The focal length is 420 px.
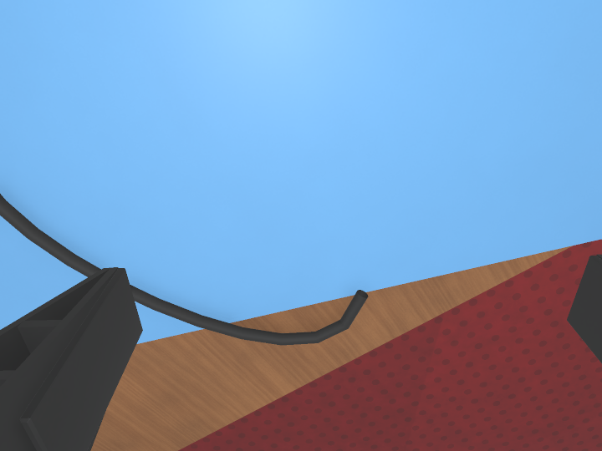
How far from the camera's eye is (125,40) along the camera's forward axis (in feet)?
0.513

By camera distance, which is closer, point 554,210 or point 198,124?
point 198,124

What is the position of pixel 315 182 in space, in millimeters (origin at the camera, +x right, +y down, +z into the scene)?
(6, -19, 185)

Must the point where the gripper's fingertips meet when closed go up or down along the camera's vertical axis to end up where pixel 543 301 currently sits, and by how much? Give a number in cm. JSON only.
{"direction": "down", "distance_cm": 22.2}

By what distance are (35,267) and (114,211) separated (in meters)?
0.052

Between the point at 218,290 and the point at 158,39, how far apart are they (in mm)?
115

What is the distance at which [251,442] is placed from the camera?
1.562m

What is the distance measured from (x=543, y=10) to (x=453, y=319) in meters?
1.285

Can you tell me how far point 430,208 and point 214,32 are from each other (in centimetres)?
11.8

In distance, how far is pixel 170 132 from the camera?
0.567ft

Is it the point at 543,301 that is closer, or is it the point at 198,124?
the point at 198,124

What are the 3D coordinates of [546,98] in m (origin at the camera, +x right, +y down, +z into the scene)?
(0.100, -0.052, 0.172)

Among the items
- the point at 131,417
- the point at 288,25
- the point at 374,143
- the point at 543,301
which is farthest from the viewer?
the point at 543,301

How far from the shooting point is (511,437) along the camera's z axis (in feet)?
5.255

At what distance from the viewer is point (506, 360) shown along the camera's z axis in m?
1.413

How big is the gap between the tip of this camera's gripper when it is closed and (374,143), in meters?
0.100

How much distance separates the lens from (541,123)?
0.176 meters

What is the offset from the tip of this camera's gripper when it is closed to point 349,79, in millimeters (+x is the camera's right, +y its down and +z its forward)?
(7, -73, 73)

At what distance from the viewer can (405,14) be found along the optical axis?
156 mm

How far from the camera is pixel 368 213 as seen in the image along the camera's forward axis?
0.193m

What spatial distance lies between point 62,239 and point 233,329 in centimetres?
9.2

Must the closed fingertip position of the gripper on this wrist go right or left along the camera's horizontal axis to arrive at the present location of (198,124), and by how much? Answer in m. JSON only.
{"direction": "left", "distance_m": 0.054}

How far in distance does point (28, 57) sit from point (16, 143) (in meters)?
0.036

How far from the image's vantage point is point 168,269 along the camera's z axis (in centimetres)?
20.3

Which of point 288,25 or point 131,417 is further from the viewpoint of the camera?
point 131,417

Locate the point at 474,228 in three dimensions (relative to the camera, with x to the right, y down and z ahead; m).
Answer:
(0.082, 0.001, 0.199)

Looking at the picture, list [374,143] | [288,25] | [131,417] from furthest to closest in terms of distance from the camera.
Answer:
[131,417] > [374,143] > [288,25]
